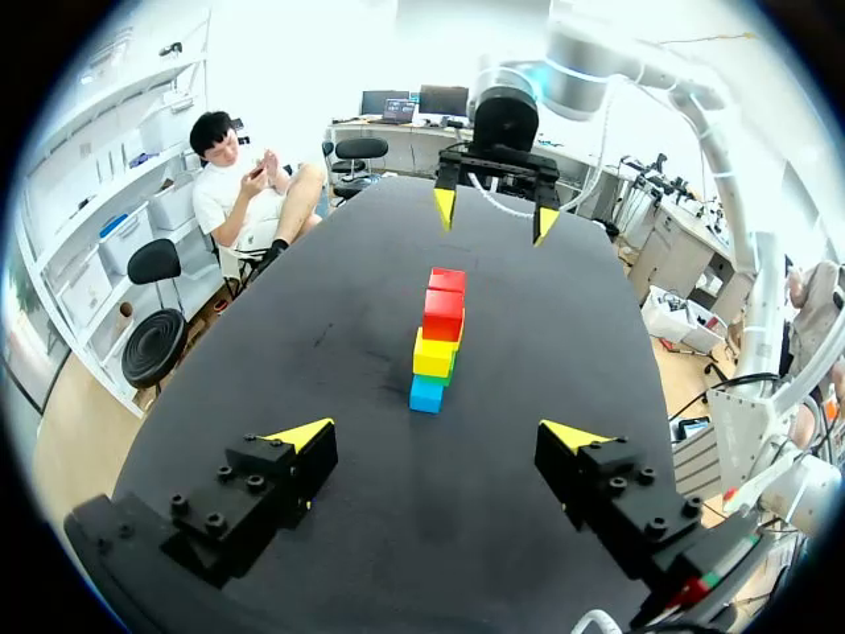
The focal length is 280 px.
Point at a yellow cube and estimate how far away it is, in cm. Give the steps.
Location: (432, 355)
Edge pixels: (413, 350), (452, 358)
Size in the image = √((452 - 413)² + (358 - 350)²) = 40 px
Physical size ≈ 3.2 cm
Distance = focal length × physical size / size in the image = 280 × 3.2 / 40 = 22.4 cm
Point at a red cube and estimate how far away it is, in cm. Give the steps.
Location: (444, 304)
Edge pixels: (441, 339), (445, 291)
Size in the image = √((445 - 441)² + (339 - 291)²) = 48 px
Physical size ≈ 4.0 cm
Distance = focal length × physical size / size in the image = 280 × 4.0 / 48 = 23.3 cm
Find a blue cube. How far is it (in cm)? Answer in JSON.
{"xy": [427, 392], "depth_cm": 26.1}
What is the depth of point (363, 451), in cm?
24.4
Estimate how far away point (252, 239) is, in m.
1.012
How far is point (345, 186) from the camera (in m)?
1.312
